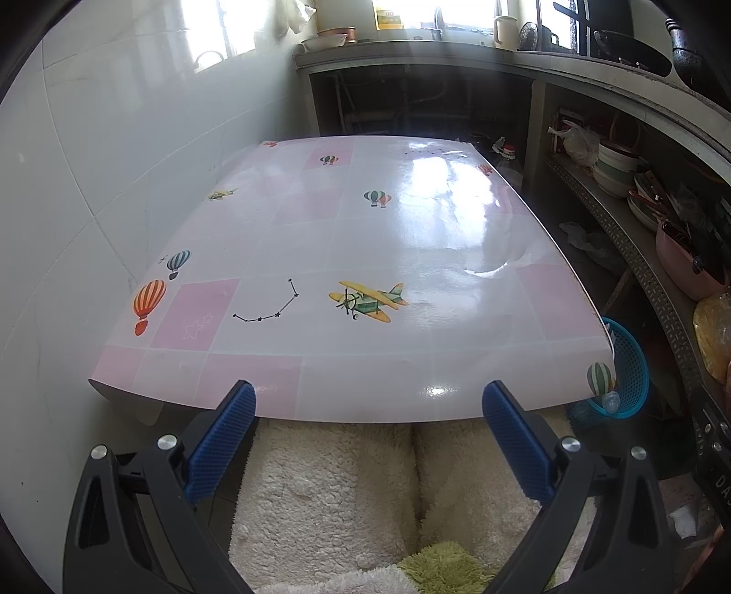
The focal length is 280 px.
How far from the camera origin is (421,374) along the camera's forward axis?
195mm

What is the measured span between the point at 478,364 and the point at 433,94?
58.99 inches

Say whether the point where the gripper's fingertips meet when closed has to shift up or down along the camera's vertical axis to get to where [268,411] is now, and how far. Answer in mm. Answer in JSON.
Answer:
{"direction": "down", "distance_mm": 40}

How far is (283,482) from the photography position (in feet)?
0.55

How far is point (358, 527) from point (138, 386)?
241 millimetres

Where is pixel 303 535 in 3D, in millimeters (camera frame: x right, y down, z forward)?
(-43, 157, 143)

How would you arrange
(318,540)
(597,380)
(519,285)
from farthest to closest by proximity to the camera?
(519,285), (597,380), (318,540)

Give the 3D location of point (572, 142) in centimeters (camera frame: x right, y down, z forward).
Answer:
(74.2, -59.6, 67.5)

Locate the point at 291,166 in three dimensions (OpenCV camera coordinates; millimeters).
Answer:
(-151, -286, 503)

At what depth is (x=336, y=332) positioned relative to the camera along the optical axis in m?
0.23

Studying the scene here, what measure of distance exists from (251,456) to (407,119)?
5.309 ft

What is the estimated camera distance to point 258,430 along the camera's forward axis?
19.7cm

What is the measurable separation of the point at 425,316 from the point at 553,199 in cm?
116.5

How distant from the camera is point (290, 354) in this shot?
21.8 cm

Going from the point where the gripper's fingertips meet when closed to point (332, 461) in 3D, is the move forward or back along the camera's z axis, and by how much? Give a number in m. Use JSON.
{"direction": "forward", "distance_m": 0.047}

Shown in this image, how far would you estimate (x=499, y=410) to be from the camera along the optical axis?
3.70 inches

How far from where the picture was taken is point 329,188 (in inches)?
16.07

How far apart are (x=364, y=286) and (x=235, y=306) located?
5.12 inches

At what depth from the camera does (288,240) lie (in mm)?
326

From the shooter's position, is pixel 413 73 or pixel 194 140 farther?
pixel 413 73

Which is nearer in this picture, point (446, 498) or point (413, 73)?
point (446, 498)

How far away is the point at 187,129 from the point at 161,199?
17.8 centimetres

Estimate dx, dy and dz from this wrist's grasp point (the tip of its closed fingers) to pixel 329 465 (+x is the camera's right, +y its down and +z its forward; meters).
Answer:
(-0.026, 0.077, 0.045)

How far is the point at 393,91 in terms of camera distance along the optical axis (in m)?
1.18

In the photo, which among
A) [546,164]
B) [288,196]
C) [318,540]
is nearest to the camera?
[318,540]

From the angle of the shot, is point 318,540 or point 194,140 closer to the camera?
point 318,540

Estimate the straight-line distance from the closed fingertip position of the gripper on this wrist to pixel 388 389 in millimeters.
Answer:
66
